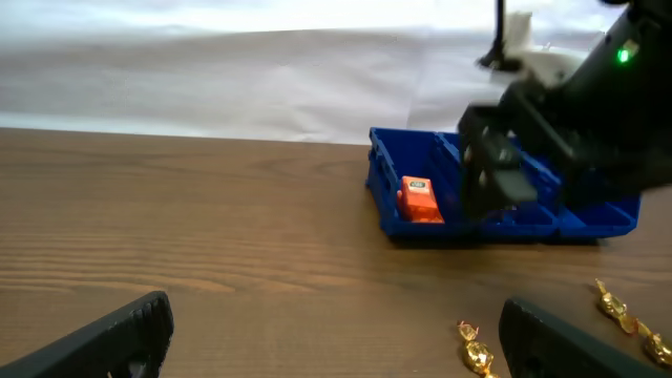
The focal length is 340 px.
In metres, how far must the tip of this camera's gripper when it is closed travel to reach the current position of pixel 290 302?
0.23

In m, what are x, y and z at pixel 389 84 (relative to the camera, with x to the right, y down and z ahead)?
(0.102, -0.179, 0.576)

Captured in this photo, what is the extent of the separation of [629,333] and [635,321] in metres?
0.02

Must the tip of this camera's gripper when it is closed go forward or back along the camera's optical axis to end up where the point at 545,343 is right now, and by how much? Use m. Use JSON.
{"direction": "back", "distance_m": 0.025}

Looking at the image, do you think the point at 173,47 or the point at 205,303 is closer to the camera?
the point at 205,303

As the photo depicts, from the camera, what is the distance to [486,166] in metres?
0.20

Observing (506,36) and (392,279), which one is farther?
(392,279)

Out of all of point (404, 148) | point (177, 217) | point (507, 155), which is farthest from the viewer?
point (404, 148)

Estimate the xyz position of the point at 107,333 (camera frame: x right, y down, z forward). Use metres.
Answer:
(-0.050, 0.032, 0.076)

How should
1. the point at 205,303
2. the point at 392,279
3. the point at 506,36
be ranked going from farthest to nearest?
the point at 392,279 > the point at 205,303 > the point at 506,36

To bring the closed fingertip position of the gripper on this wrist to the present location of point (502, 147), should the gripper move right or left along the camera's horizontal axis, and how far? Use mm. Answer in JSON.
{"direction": "right", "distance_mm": 100}

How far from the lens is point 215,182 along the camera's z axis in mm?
479

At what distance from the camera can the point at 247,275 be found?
333 millimetres

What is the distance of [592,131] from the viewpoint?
183 millimetres

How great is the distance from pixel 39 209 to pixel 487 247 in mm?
529

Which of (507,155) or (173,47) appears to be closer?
(507,155)

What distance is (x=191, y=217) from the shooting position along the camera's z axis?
0.40 meters

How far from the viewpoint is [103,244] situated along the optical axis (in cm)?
35.2

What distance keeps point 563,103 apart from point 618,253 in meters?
0.34

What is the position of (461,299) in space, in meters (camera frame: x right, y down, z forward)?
(0.129, 0.106, 0.329)

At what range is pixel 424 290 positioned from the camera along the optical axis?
0.34 meters

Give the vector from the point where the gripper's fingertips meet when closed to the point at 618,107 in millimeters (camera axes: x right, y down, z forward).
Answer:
(147, -78, 75)

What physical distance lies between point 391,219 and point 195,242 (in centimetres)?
21.6

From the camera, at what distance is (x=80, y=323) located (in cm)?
27.2

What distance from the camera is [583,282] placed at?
36.4 centimetres

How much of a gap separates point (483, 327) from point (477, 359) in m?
0.05

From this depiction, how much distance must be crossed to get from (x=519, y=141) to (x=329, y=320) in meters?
0.20
